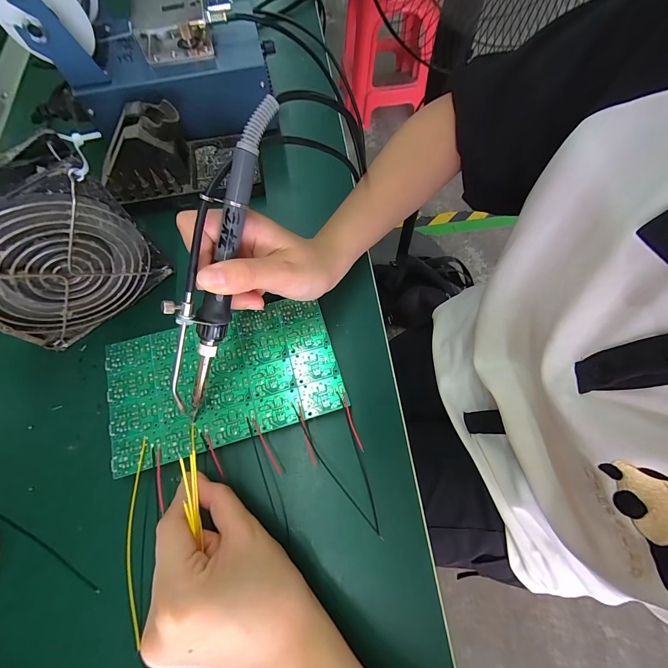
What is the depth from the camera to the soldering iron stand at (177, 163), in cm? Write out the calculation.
Edges: (107, 151), (232, 151)
Actual size parallel to the image plane ≈ 12.2 cm
Apparent size = 232 − 107 = 125 px
Focal length ≈ 310 px
Depth = focal length × actual size ÷ apparent size = 310 × 12.2 ÷ 125 = 30.3 cm
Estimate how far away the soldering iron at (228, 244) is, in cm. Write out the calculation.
Edges: (272, 95), (172, 396)
Actual size parallel to the image plane ≈ 19.9 cm
Apparent size = √((272 − 172)² + (396 − 95)²) = 317 px
Depth = focal length × actual size ÷ apparent size = 310 × 19.9 ÷ 317 = 19.5 cm
